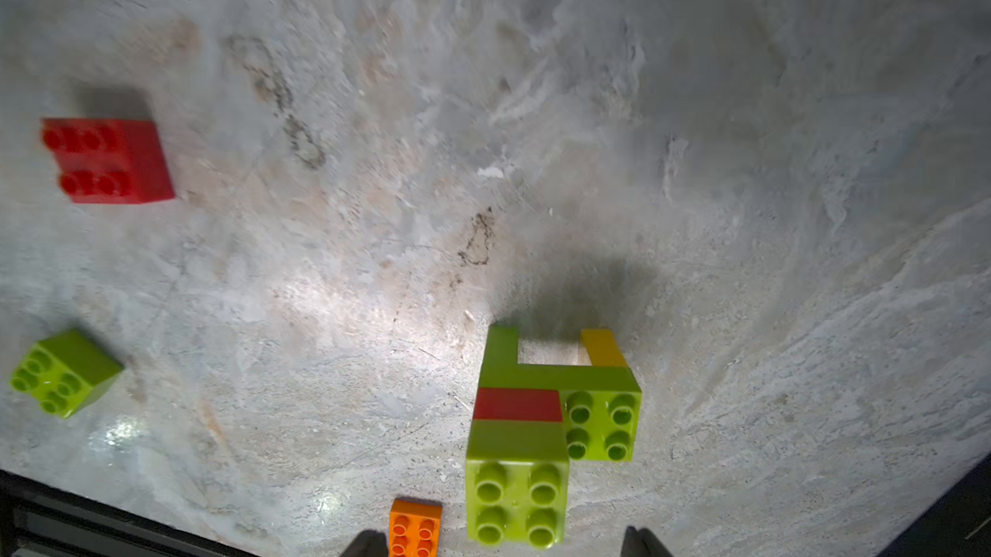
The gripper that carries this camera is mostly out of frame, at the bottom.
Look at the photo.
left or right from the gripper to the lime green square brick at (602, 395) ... Right.
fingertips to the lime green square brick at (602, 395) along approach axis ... 6 centimeters.
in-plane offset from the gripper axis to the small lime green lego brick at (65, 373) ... 23 centimeters left, 2 centimeters down.
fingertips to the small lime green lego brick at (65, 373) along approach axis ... 11 centimeters.
